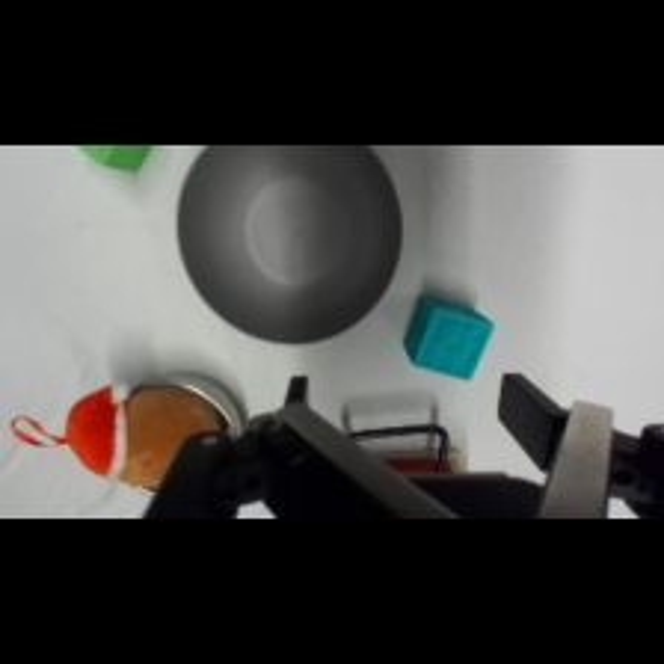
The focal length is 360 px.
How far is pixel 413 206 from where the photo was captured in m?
0.326

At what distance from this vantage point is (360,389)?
37.7 cm

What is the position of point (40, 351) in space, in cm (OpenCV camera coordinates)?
(-30.1, 1.5, 36.8)

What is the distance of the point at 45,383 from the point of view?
0.378 metres

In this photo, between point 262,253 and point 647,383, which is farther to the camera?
point 647,383

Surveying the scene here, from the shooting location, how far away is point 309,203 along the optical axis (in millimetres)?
324

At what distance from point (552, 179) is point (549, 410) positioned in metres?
0.289

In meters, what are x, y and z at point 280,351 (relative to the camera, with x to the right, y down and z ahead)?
(-0.054, 0.015, 0.366)

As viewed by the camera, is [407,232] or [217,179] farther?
[407,232]

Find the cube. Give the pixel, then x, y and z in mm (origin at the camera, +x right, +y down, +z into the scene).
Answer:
(449, 336), at (98, 0, 304)

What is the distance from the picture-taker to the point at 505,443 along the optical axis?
39.1cm

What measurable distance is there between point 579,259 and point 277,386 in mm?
320

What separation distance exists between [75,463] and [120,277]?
22.8cm

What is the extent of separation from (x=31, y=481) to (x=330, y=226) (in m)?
0.446

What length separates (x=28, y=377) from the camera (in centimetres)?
37.7

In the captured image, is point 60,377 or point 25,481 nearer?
point 60,377

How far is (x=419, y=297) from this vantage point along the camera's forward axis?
347 mm

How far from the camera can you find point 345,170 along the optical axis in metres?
0.301
